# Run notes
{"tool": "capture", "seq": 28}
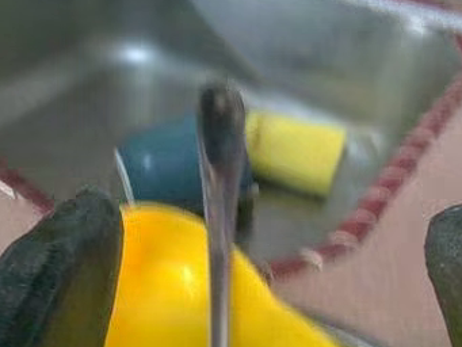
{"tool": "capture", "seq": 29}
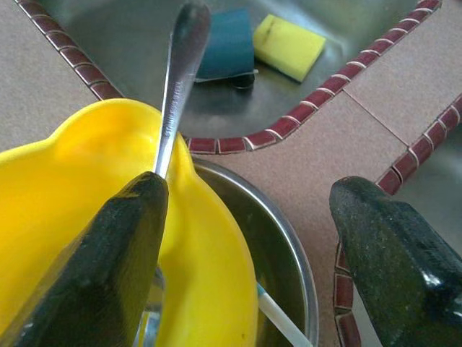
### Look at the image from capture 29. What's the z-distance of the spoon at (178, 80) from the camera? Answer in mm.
128 millimetres.

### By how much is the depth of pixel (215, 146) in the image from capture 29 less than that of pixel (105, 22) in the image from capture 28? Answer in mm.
399 millimetres.

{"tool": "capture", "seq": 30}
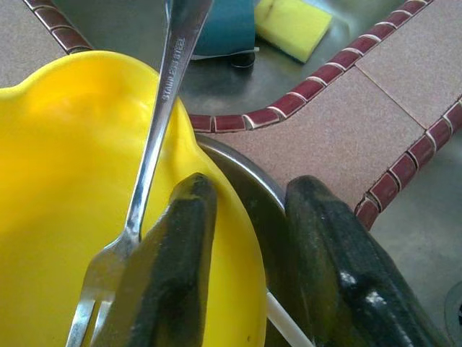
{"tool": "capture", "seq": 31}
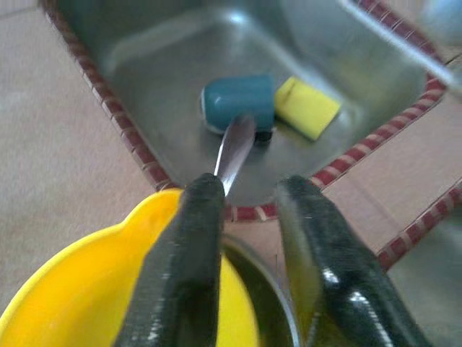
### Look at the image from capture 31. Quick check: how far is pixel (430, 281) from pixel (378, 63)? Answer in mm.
295 millimetres.

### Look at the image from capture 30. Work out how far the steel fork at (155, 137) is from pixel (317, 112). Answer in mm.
111 millimetres.

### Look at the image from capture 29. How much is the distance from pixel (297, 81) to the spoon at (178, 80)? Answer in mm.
320 millimetres.

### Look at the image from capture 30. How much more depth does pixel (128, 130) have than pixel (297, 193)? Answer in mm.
33 millimetres.

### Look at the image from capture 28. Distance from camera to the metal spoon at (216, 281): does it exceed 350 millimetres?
Nope.

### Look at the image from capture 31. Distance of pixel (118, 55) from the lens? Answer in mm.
461 millimetres.

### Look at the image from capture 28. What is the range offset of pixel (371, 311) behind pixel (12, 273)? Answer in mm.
146 millimetres.

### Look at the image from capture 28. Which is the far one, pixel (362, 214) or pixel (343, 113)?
Pixel (343, 113).

